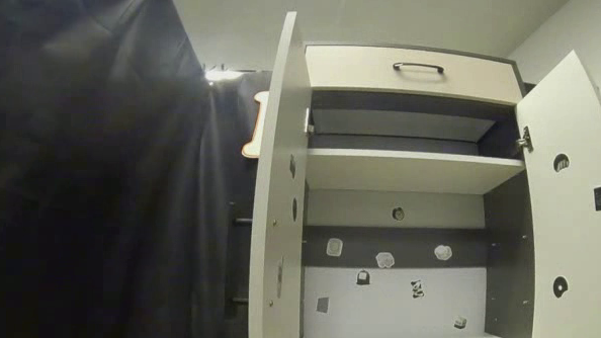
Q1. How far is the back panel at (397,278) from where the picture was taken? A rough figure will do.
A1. 77cm.

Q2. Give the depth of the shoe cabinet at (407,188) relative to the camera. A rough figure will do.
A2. 81cm.

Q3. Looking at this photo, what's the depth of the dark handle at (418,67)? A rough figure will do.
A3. 68cm.

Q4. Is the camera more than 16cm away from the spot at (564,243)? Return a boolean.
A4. True

